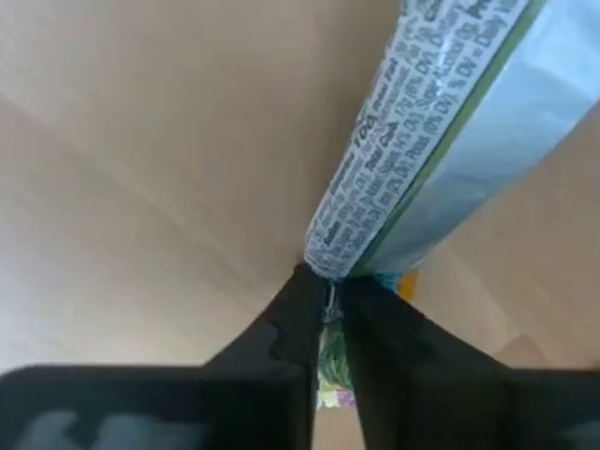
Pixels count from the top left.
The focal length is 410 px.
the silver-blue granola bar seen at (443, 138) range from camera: 7.5 cm
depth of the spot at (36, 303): 9.0 cm
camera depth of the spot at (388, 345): 6.9 cm
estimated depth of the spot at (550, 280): 11.6 cm
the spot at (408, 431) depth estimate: 6.2 cm
